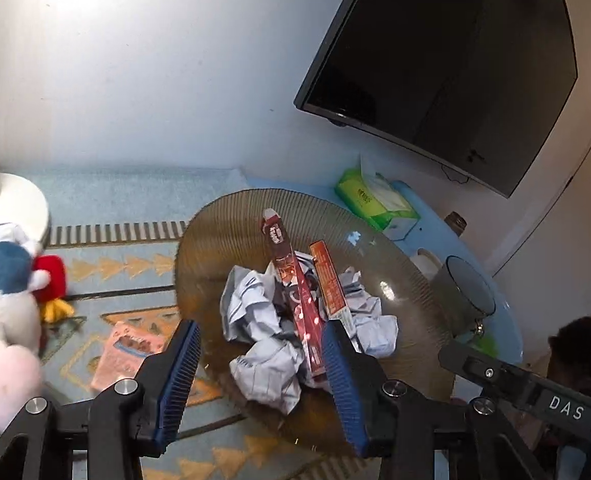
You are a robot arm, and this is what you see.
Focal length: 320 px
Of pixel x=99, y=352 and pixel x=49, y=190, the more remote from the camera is pixel x=49, y=190.
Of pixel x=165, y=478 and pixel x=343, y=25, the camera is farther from pixel x=343, y=25.
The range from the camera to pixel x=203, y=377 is 22.0 centimetres.
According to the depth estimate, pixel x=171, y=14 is 24.7 centimetres from the camera.
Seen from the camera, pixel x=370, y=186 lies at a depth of 52.9 centimetres.
